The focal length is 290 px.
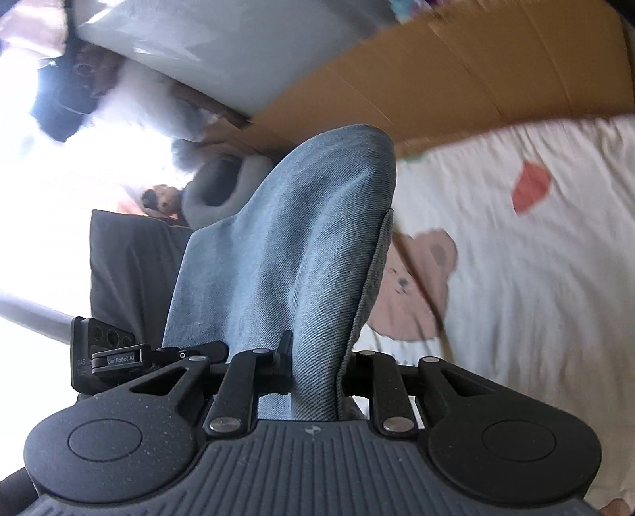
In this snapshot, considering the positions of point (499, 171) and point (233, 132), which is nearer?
point (499, 171)

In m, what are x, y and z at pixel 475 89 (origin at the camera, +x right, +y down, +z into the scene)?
(0.223, -0.254, 0.312)

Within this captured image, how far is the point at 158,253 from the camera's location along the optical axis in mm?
803

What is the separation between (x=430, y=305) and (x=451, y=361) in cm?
8.3

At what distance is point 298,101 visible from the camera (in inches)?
21.15

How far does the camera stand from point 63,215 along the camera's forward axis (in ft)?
2.323

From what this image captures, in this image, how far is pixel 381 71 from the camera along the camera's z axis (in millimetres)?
375

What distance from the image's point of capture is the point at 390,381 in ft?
0.255

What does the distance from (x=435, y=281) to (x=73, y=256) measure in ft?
3.410

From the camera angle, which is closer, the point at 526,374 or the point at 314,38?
the point at 526,374

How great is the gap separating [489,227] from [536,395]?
22.0 centimetres

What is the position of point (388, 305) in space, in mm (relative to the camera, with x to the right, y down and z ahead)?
(111, 51, 438)

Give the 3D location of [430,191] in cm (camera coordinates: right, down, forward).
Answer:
(18.2, -12.6, 43.6)

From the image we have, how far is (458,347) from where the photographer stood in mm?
326

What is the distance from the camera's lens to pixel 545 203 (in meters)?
0.277

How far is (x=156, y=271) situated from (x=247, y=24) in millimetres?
702

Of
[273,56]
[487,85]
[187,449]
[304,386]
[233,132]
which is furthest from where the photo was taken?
[233,132]

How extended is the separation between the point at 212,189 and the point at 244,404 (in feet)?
2.787

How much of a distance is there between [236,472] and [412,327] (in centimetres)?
38.1

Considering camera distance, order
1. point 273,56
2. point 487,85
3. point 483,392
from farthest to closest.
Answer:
point 273,56, point 487,85, point 483,392

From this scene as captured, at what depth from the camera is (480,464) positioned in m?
0.042

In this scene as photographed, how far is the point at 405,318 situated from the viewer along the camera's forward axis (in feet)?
1.335

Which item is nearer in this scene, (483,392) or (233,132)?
(483,392)
